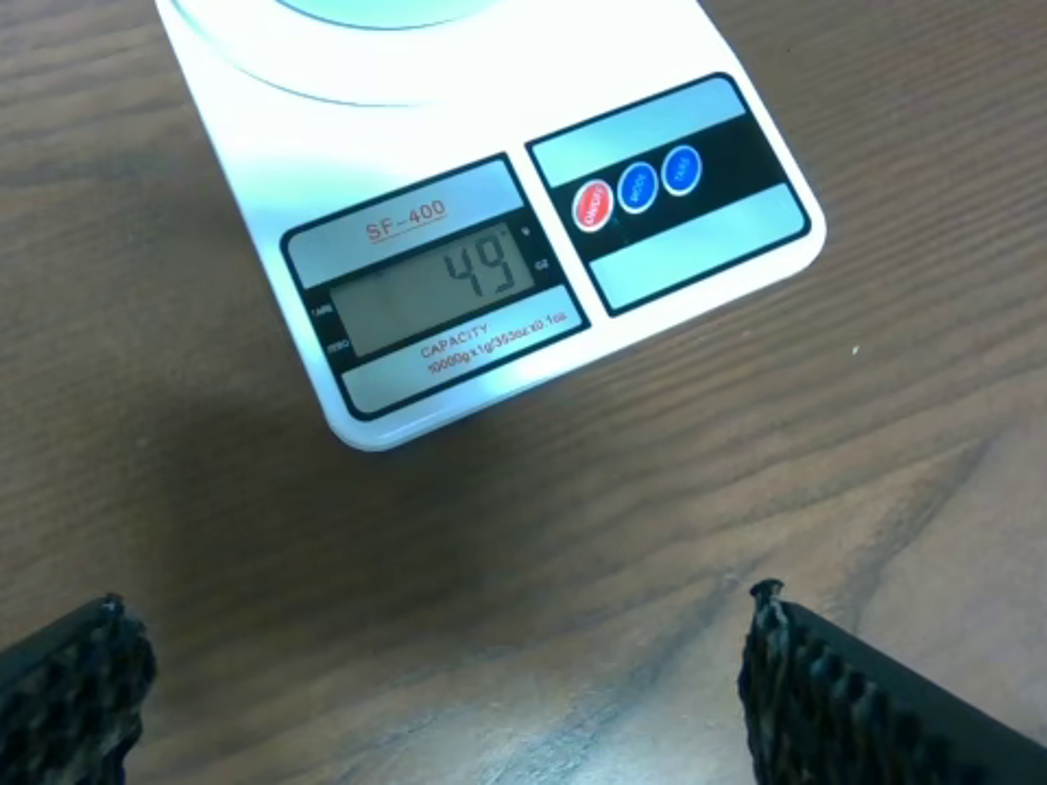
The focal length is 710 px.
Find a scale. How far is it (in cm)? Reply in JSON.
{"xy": [518, 184], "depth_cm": 19.7}
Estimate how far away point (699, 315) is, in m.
0.21
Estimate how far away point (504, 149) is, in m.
0.20
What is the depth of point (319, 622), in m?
0.18
